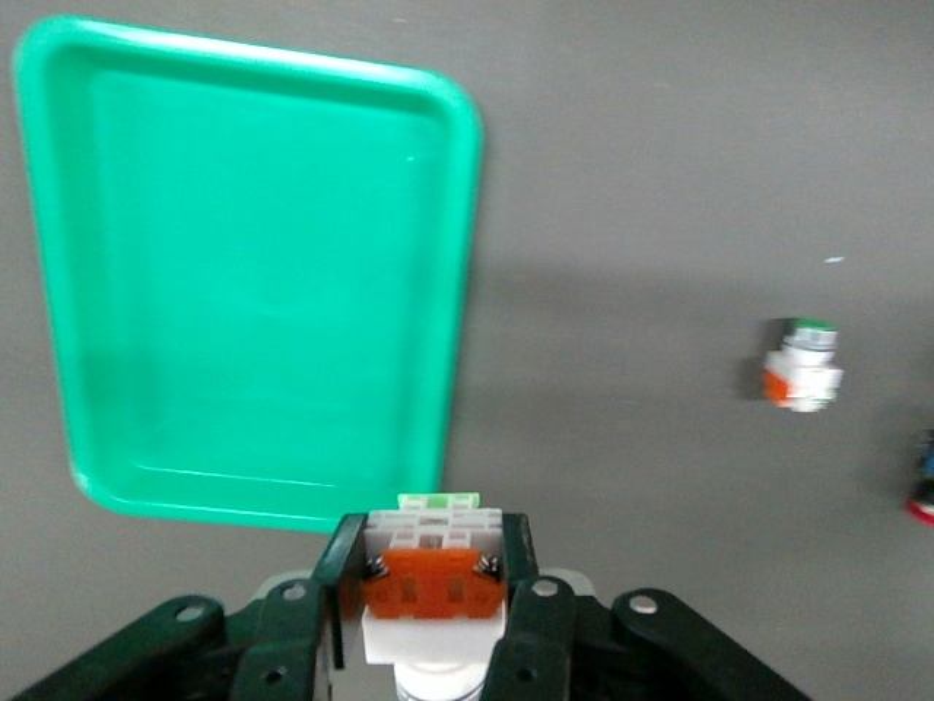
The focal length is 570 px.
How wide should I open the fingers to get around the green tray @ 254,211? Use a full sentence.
In reality, the green tray @ 254,211 is 268 millimetres wide.

